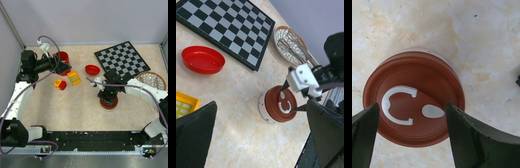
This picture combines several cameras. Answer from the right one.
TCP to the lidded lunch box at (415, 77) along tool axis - 1.0 inches
